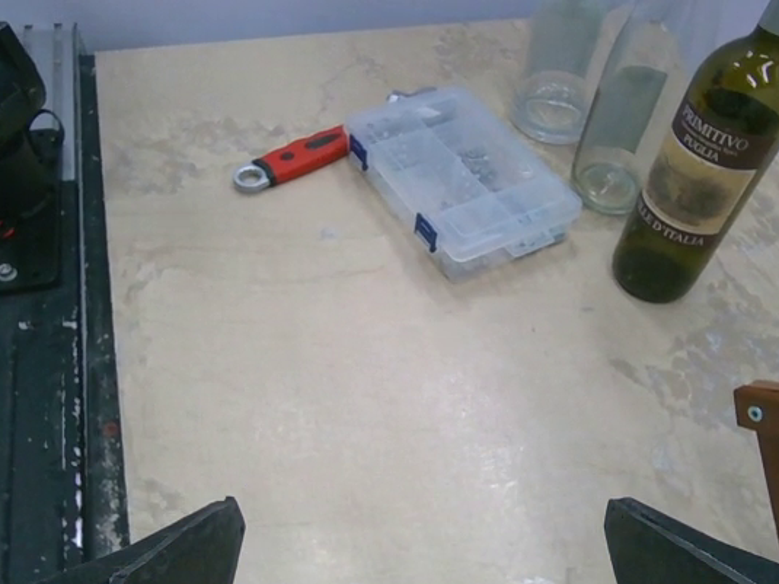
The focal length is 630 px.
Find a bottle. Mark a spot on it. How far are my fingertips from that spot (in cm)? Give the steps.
Where the fingertips would meet: pixel (423, 513), depth ≈ 14.6 cm
Bottle: pixel (746, 95), depth ≈ 39.7 cm
Ahead = object depth - fingertip depth = 39.7 - 14.6 = 25.1 cm
Right of the fingertips ≈ 20.1 cm
Down from the fingertips ≈ -20.2 cm
Straight-line distance = sqrt(ahead^2 + right^2 + down^2) = sqrt(25.1^2 + 20.1^2 + (-20.2)^2) = 38.0 cm
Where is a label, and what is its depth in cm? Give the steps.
Pixel: (711, 156)
Edges: (673, 241), (725, 127)
Span in pixels = sqrt((725 - 673)^2 + (241 - 127)^2) = 125 px
Real span ≈ 9.2 cm
Distance from the camera = focal length * real span / span in pixels = 630 * 9.2 / 125 = 46.4 cm
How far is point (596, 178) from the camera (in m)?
0.589
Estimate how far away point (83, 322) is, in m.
0.476
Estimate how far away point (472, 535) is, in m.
0.410
